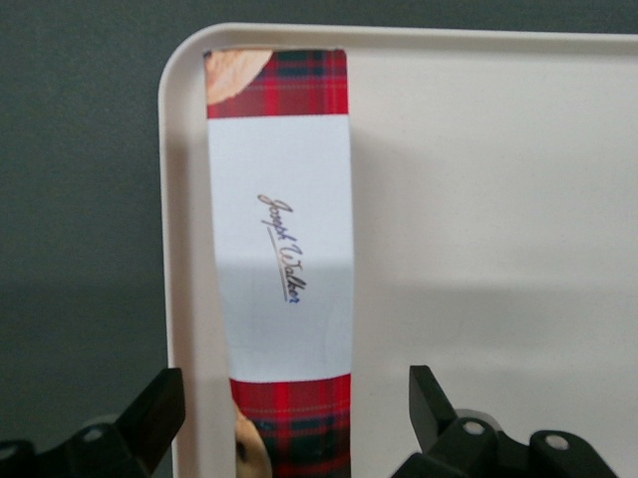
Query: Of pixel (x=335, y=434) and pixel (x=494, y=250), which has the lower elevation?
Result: pixel (x=494, y=250)
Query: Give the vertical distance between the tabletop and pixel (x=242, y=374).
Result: 87 millimeters
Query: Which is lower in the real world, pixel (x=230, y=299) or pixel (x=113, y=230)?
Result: pixel (x=113, y=230)
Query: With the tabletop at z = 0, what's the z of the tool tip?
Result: 38 millimeters
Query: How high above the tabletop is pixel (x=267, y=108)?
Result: 87 millimeters
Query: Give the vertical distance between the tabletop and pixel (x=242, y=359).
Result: 88 millimeters
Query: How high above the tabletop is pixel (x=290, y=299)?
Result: 88 millimeters
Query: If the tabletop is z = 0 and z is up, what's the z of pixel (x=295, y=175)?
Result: 87 millimeters
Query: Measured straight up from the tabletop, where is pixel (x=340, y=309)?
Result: 87 millimeters
